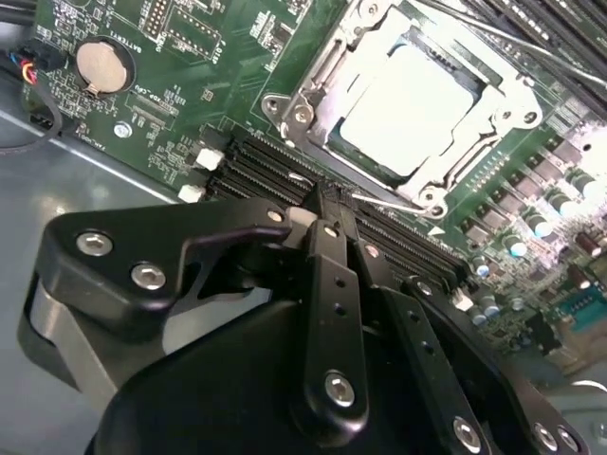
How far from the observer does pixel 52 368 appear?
0.077 m

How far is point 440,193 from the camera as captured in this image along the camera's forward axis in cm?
17.5

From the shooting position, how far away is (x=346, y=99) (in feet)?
0.494

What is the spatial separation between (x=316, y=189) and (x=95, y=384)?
10.3cm

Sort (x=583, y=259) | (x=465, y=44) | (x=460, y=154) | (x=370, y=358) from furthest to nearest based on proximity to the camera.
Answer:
1. (x=583, y=259)
2. (x=460, y=154)
3. (x=465, y=44)
4. (x=370, y=358)

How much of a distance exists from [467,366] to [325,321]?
0.153 ft

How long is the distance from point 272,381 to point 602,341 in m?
0.214

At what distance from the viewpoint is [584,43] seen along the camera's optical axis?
14.0 centimetres

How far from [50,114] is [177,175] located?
0.192 ft

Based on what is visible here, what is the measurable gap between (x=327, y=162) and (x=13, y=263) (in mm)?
199

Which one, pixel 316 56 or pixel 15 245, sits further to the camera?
pixel 15 245

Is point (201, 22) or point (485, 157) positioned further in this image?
point (485, 157)

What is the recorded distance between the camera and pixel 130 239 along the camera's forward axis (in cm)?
7.6

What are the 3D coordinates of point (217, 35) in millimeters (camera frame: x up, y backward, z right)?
(74, -146, -33)

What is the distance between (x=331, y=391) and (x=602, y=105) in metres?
0.167

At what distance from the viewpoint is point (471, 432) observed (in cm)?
6.5

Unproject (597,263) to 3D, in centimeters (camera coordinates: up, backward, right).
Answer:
(-2.0, -19.4, 15.5)

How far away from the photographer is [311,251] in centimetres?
10.4

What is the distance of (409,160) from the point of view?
0.163 metres

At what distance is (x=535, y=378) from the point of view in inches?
8.39

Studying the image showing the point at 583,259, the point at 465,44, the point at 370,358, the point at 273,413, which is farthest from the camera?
the point at 583,259

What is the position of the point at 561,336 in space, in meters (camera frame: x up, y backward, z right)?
(-0.063, -0.211, 0.147)

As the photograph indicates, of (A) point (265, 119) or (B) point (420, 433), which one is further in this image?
(A) point (265, 119)
